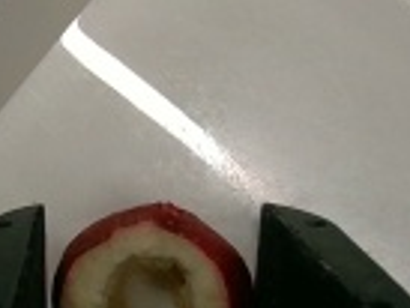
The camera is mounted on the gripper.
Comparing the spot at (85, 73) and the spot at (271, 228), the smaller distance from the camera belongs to the spot at (271, 228).
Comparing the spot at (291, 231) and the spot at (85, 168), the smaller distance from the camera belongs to the spot at (291, 231).
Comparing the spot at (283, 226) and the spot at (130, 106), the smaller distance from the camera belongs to the spot at (283, 226).
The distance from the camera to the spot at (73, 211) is 0.12 metres.
